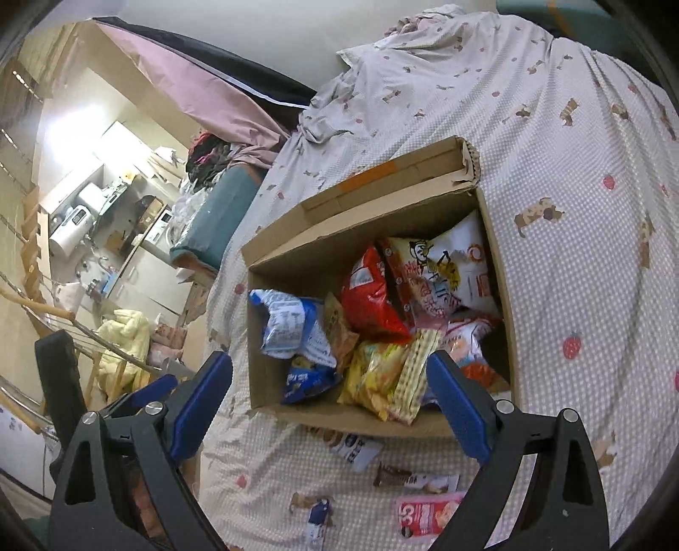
camera to the point at <435, 287> distance pls
Use inches. Roughly is fine. Spell it out.

Nine inches.

What's the distance to the point at <326, 302> from the camera position in inches? Roughly is fine. Spell it out.

Fourteen inches.

Given 4 inches, is the point at <372, 217> nearer the camera than that?

No.

Can you tell how far the point at <391, 459> is from the camera in inches? Roughly is fine. Spell it out.

Nine inches.

What's nearer the camera in this picture, the point at <420, 442> or the point at <328, 463>?

The point at <420, 442>.

